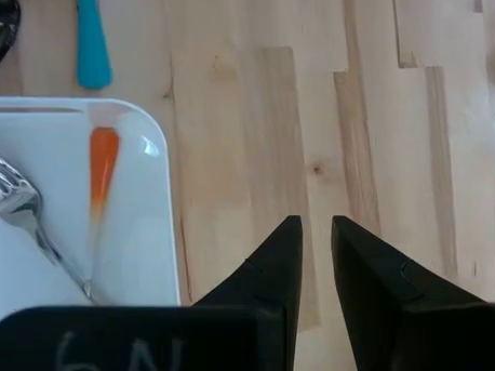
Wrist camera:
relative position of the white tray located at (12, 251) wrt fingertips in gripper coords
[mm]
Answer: left by 183 mm, down by 65 mm, forward by 89 mm
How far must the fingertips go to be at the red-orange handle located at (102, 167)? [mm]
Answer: 180 mm
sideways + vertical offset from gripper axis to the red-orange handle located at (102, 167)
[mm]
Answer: left by 133 mm, down by 20 mm
